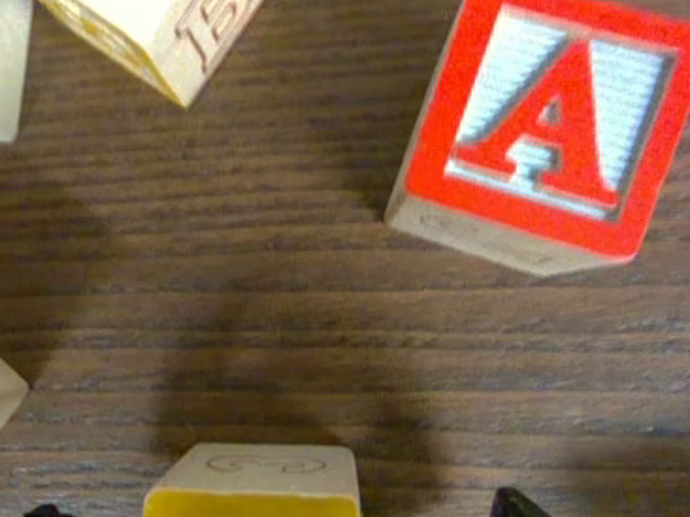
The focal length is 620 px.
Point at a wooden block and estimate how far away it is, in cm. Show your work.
Pixel: (564, 85)
Edge pixels: (430, 86), (668, 169)
Apparent size = sqrt((668 - 430)^2 + (169 - 86)^2) = 252 px
Real size ≈ 3.1 cm
Depth = focal length * real size / apparent size = 620 * 3.1 / 252 = 7.6 cm
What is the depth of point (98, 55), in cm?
11.9
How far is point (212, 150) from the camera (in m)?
0.12
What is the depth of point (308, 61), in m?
0.11
